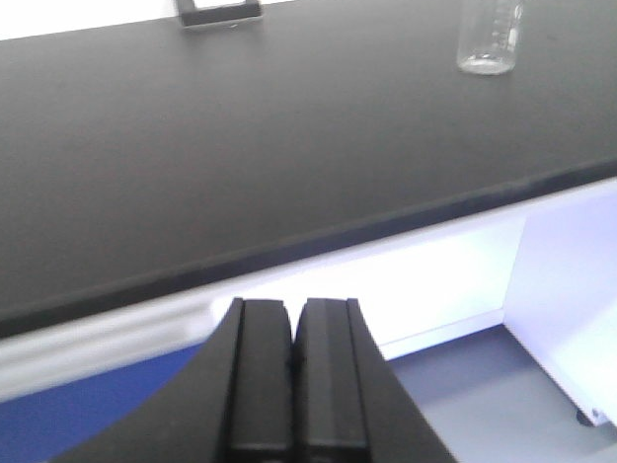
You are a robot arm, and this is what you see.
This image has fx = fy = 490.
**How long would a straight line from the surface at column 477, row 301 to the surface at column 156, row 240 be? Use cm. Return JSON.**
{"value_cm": 106.5}

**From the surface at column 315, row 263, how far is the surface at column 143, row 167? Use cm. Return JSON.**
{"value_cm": 20.8}

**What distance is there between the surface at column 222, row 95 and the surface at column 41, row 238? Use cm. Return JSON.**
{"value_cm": 28.4}

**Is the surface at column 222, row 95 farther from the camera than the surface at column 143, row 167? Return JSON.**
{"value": true}

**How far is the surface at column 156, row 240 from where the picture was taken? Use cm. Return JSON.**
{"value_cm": 36.3}

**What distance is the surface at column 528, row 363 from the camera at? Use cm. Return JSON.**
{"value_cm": 125.8}

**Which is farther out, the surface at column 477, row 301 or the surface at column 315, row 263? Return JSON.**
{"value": "surface at column 477, row 301"}

